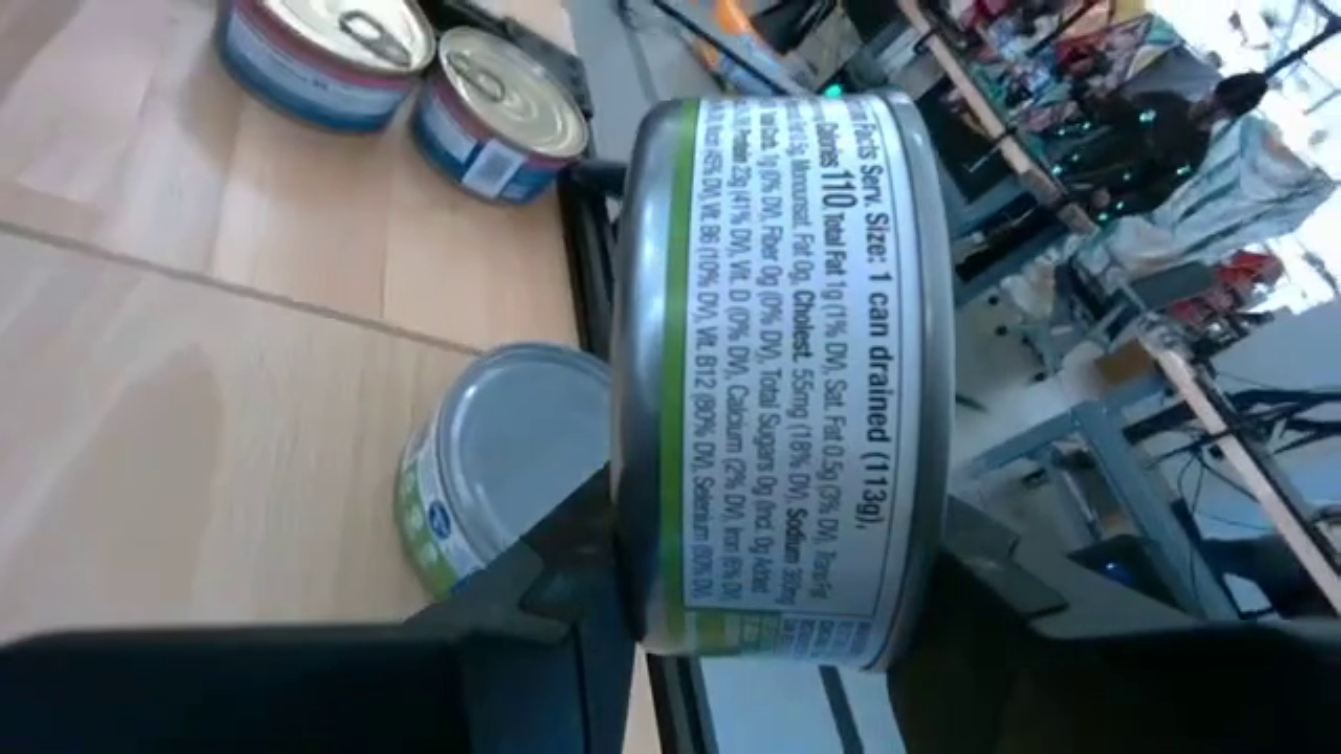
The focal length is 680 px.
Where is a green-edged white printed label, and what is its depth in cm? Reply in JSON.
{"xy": [776, 380], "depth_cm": 7.1}
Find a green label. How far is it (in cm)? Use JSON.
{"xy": [503, 482], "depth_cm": 17.1}
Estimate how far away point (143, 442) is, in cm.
15.7
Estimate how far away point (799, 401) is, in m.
0.071
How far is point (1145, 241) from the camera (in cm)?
357.4
